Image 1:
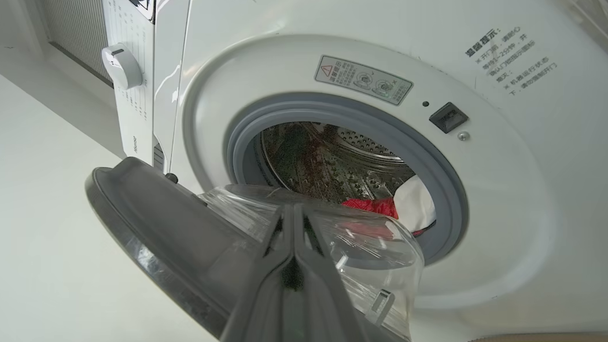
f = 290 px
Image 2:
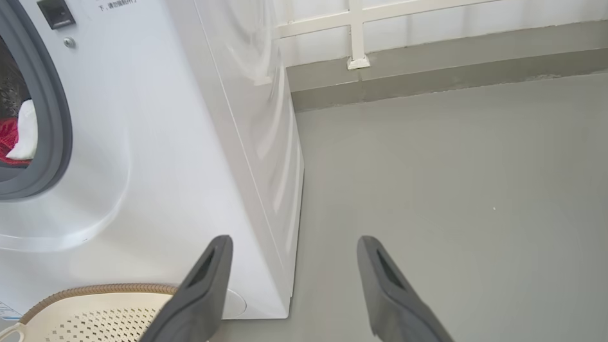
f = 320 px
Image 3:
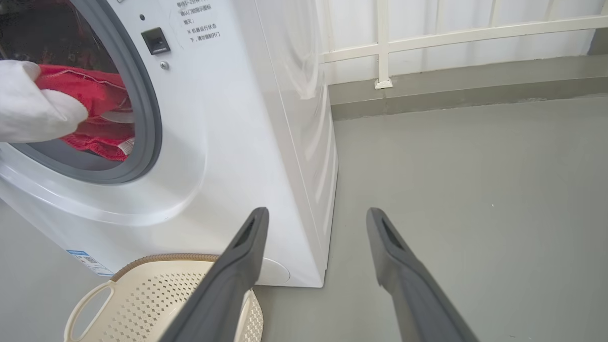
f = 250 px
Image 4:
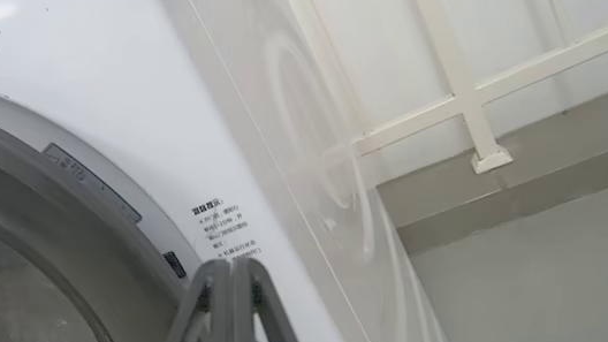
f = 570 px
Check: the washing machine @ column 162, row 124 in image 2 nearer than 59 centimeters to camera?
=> yes
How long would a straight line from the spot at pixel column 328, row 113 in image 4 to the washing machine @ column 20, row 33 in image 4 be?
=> 37.1 centimeters
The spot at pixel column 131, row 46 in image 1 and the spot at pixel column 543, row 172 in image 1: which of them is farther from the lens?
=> the spot at pixel column 131, row 46 in image 1
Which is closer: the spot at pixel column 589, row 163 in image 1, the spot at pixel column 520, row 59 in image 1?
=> the spot at pixel column 520, row 59 in image 1
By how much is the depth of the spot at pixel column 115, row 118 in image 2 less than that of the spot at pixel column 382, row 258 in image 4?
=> 32.4 centimeters
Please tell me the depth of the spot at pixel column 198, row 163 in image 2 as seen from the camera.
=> 28.7 centimeters
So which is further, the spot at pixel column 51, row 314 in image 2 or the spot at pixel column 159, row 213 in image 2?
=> the spot at pixel column 51, row 314 in image 2
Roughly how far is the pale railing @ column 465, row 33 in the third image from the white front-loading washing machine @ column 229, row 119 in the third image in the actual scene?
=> 94.7 centimeters
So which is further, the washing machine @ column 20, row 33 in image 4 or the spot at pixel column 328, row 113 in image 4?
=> the spot at pixel column 328, row 113 in image 4
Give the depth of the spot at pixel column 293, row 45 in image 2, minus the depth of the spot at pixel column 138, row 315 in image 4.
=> 71.1 centimeters
